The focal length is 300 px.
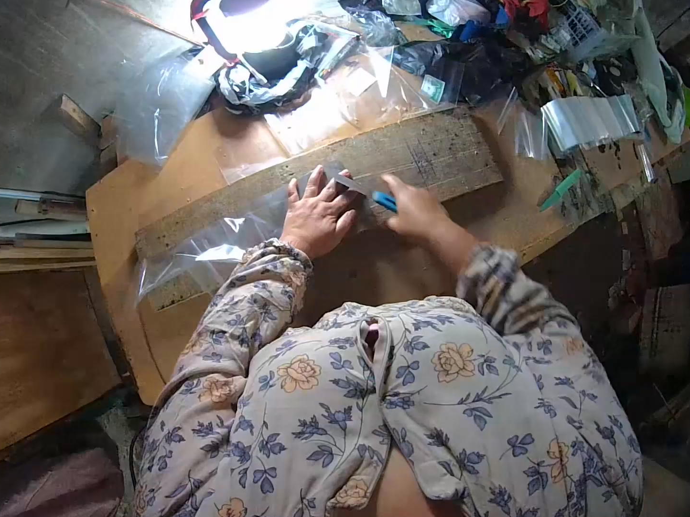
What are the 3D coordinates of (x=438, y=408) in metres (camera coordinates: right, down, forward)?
(0.067, 0.104, 0.179)

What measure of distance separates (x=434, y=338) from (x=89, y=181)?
46.58 inches

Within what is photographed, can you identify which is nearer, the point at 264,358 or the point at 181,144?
the point at 264,358

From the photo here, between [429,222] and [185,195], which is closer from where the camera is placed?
[429,222]

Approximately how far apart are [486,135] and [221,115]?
0.542 m

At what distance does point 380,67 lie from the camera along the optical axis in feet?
1.594

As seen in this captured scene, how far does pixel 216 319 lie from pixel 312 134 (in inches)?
14.59

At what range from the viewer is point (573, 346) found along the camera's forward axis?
223 millimetres

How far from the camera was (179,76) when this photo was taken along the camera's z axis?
0.463 meters

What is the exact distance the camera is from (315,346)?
0.239 meters

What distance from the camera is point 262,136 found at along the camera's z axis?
514mm

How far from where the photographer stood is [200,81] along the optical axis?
0.480m

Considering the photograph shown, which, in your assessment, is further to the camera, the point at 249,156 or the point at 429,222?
the point at 249,156

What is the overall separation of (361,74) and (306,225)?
34.9cm

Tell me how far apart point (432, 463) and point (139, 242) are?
576mm

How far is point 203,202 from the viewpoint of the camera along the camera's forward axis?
18.56 inches

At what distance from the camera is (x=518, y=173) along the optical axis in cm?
50.5

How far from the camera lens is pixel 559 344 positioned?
0.763 ft

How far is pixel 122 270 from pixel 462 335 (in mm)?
610

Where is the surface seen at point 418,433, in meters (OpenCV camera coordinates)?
(0.052, 0.119, 0.171)

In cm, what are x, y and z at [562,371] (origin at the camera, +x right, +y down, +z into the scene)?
(20.2, 10.3, 20.0)

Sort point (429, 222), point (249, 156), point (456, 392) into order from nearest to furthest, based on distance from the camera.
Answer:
point (456, 392) → point (429, 222) → point (249, 156)

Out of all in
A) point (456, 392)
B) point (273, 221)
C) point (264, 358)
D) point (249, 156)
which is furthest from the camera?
point (249, 156)
